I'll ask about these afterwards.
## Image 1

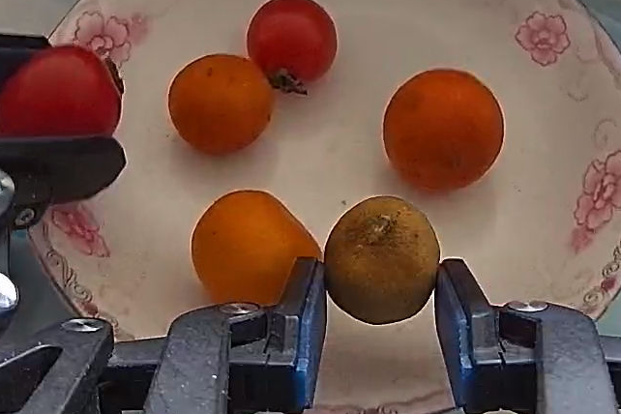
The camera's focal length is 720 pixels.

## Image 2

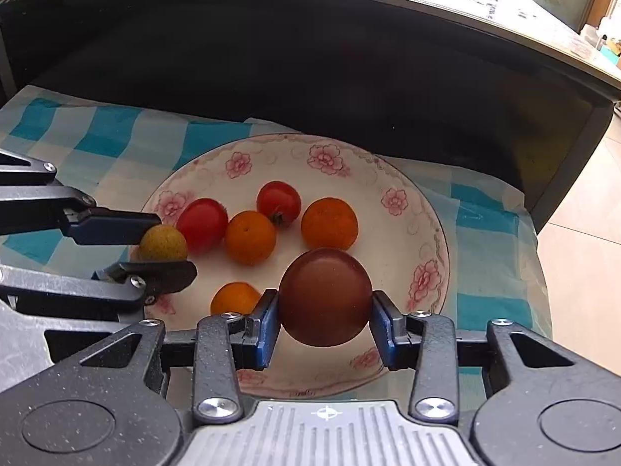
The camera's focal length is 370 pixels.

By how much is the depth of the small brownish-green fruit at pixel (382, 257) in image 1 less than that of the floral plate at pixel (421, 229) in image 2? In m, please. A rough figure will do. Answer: 0.09 meters
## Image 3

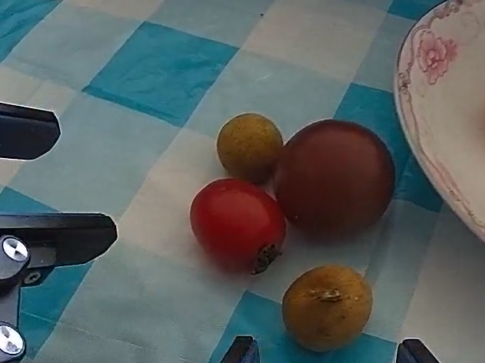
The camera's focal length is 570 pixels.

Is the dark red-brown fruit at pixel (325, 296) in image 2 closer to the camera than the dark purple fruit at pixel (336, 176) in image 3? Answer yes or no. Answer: yes
